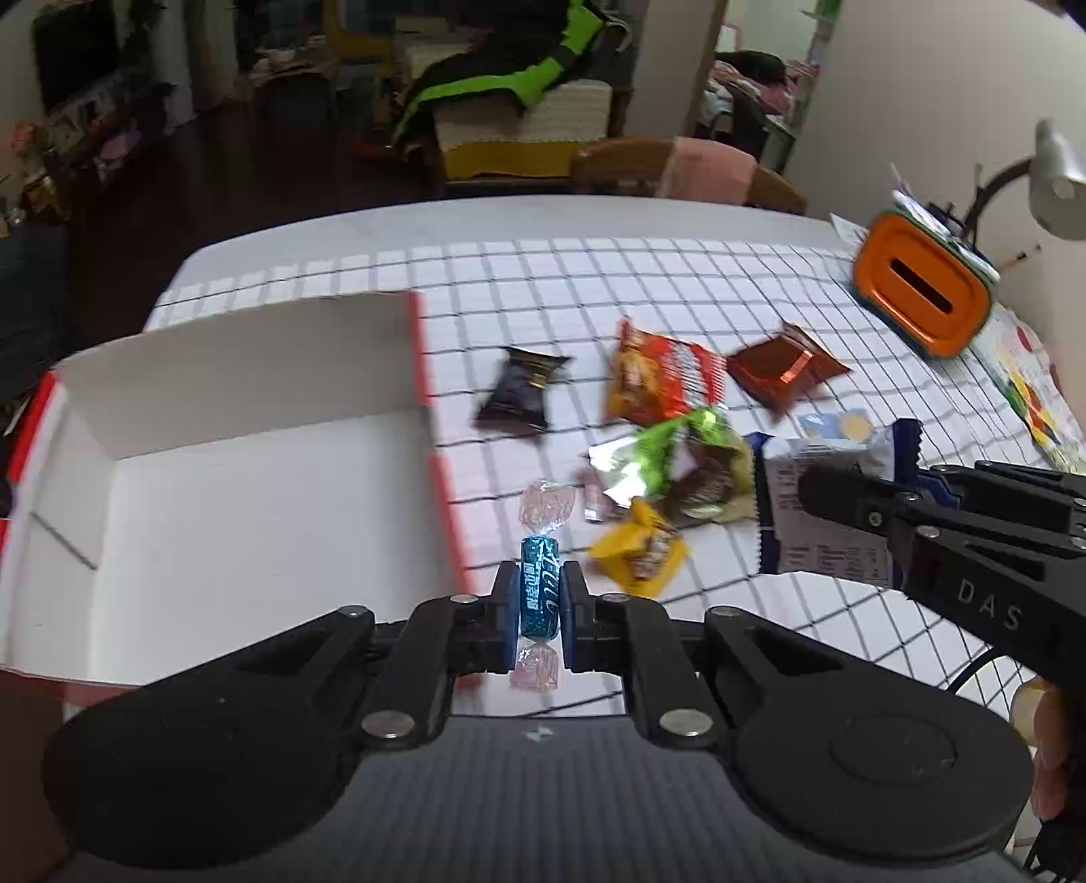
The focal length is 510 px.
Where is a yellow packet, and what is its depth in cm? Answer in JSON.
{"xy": [639, 551], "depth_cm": 29.2}
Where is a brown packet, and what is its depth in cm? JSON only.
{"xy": [784, 367], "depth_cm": 39.0}
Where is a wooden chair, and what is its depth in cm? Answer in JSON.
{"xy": [622, 166], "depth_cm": 72.3}
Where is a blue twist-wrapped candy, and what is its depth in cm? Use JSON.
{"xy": [540, 591], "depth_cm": 13.7}
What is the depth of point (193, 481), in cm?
30.7
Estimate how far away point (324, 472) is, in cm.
32.6
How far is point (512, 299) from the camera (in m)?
0.456
